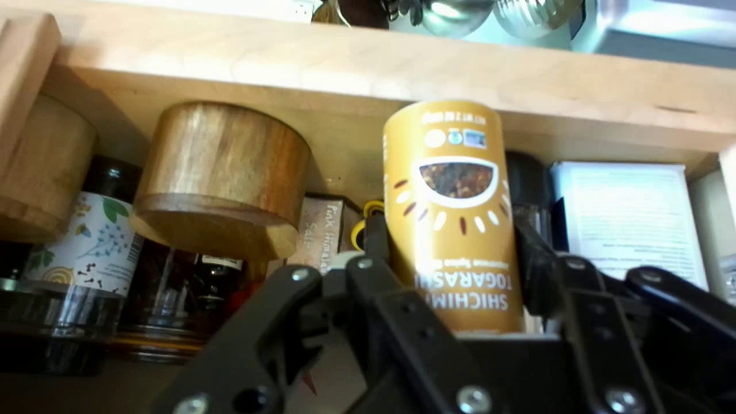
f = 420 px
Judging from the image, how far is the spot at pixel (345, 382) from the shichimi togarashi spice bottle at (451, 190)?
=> 27.1 centimeters
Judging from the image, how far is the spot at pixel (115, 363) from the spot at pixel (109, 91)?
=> 23.2 centimeters
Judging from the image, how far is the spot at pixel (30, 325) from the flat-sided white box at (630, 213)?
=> 37.3 centimeters
